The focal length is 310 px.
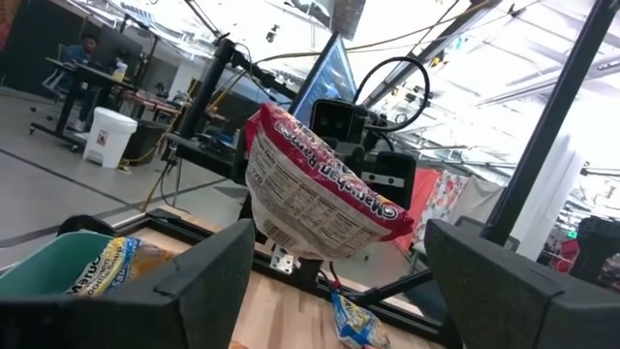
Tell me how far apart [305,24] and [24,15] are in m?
3.87

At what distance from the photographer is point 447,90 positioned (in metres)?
4.76

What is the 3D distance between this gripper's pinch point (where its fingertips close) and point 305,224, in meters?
0.12

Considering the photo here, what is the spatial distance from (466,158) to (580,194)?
4.966 ft

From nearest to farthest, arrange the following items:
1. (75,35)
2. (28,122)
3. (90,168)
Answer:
(90,168) → (28,122) → (75,35)

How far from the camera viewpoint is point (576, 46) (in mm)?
667

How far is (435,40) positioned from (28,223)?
136.57 inches

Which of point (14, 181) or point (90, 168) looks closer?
point (14, 181)

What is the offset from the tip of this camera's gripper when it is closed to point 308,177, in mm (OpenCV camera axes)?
(-13, -19, 101)

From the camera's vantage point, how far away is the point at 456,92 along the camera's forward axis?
471.6 centimetres

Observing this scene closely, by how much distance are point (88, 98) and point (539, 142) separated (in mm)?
4681

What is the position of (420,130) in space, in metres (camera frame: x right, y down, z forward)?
(1.774, -0.773, 5.143)

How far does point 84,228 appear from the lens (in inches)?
20.61

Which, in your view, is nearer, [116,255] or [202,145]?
[116,255]

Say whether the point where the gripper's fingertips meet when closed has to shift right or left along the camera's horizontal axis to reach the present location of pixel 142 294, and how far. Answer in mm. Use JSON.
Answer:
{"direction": "left", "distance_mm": 42}

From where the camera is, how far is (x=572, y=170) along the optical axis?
137.36 inches

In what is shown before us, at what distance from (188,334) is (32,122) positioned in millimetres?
5360

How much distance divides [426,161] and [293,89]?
443.9 centimetres

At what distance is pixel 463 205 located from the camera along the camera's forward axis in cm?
420.8

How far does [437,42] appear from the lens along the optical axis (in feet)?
9.47

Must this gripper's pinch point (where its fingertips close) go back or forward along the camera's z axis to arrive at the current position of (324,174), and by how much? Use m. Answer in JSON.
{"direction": "forward", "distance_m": 0.101}

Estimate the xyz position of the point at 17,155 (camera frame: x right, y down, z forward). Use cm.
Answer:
(-279.8, -20.8, 294.8)

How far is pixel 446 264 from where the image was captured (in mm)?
93

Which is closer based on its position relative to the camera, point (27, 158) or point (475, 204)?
point (27, 158)

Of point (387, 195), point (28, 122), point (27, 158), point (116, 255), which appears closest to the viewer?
point (387, 195)

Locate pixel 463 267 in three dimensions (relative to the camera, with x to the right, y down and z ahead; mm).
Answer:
(40, 24, 84)

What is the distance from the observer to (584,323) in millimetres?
51
